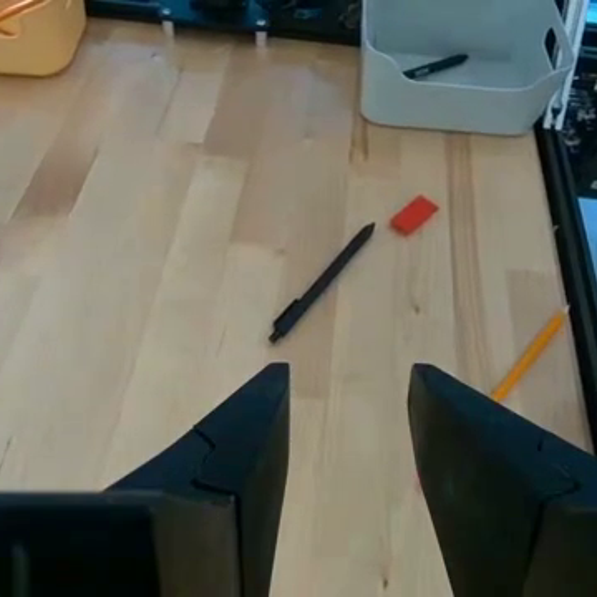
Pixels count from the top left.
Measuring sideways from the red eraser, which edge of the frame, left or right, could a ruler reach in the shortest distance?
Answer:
Right
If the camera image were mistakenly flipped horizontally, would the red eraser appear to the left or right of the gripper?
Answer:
Left
